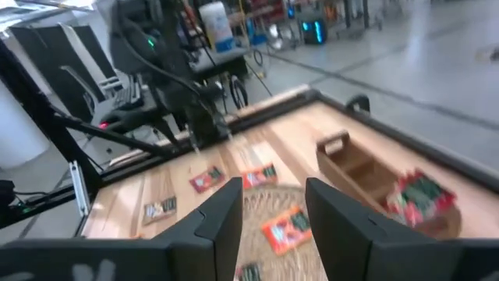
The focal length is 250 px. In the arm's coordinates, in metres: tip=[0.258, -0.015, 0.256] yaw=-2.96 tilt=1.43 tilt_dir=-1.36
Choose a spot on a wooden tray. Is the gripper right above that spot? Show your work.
Wooden tray: pixel (361, 176)
Spot straight below the gripper: below the picture
Gap right in the picture ≈ 0.136 m
Gap up in the picture ≈ 0.282 m
Picture right, in the arm's axes = (cos(yaw), sin(yaw)) = (cos(-2.96), sin(-2.96)) = (-0.984, -0.181)
Picture up, in the arm's axes = (-sin(yaw), cos(yaw)) = (0.181, -0.984)
Move = gap right × picture right + gap up × picture up = 0.136 × (-0.984, -0.181) + 0.282 × (0.181, -0.984) = (-0.083, -0.302) m
Goal = tip + move = (0.258, -0.015) + (-0.083, -0.302) = (0.175, -0.317) m
Distance to move = √((-0.083)² + (-0.302)²) = 0.313 m
Lined up (within 0.02 m)? 0.313 ≥ 0.02, so no
